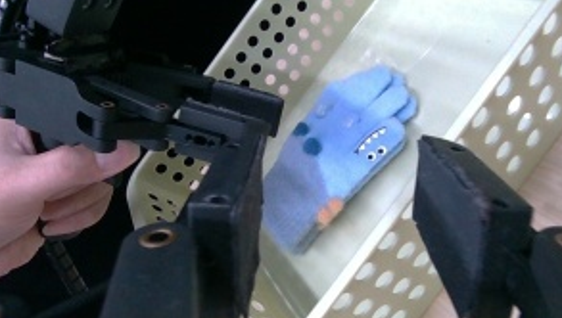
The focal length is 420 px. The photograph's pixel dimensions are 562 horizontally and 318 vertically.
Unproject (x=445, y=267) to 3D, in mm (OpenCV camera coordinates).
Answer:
(35, 23, 89)

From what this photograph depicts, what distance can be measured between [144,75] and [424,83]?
176 mm

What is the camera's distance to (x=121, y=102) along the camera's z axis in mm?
183

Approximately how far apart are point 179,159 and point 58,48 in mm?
138

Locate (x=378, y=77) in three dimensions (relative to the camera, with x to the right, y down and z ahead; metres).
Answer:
(0.067, -0.056, 0.281)

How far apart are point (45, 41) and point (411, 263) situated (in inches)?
7.87

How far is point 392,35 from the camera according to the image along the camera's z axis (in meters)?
0.311

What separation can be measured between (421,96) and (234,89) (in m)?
0.123

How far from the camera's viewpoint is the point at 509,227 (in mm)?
72

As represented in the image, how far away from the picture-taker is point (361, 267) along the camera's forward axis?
15.5 cm

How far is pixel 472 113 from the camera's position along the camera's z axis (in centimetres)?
14.6

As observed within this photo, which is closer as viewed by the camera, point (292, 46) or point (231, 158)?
point (231, 158)

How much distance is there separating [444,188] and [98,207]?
22.9 centimetres

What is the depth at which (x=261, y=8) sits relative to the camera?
0.305 m

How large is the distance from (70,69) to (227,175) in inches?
5.71

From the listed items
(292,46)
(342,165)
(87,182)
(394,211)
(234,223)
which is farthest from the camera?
(292,46)

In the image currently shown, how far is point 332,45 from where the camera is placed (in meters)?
0.344

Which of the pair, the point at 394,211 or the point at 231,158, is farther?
the point at 394,211

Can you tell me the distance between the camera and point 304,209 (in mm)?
263

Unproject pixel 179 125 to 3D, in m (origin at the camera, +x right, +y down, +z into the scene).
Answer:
(-0.045, -0.015, 0.189)

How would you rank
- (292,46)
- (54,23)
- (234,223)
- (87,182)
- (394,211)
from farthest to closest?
1. (292,46)
2. (87,182)
3. (54,23)
4. (394,211)
5. (234,223)

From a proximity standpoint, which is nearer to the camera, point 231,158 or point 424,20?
point 231,158

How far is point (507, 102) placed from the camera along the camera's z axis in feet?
0.530
